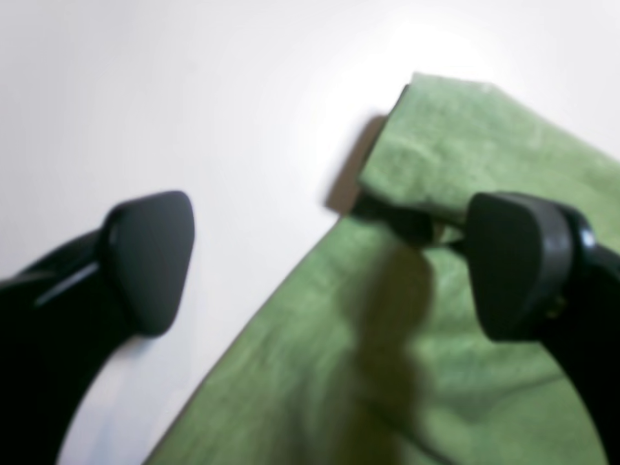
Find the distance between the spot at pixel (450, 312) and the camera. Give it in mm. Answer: 132mm
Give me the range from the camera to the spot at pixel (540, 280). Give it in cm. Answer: 6.2cm
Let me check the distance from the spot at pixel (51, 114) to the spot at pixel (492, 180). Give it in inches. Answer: 6.2in
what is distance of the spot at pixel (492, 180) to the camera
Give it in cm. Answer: 12.2cm
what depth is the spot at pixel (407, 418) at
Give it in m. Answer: 0.129m
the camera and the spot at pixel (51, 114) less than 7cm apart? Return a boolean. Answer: false
